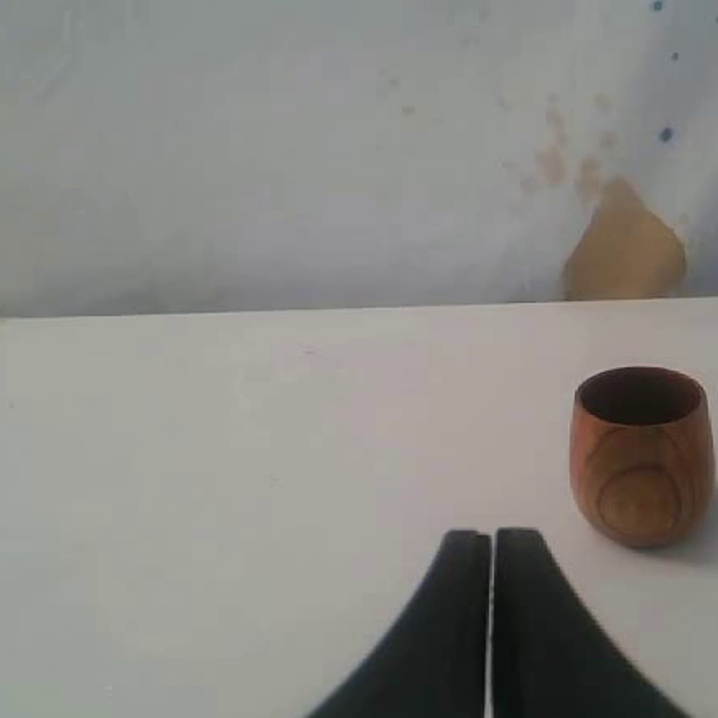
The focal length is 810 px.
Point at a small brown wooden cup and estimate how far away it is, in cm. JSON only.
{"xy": [639, 448], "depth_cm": 38.8}
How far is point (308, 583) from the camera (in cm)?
41.9
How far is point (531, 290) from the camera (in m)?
0.788
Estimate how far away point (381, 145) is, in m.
0.743
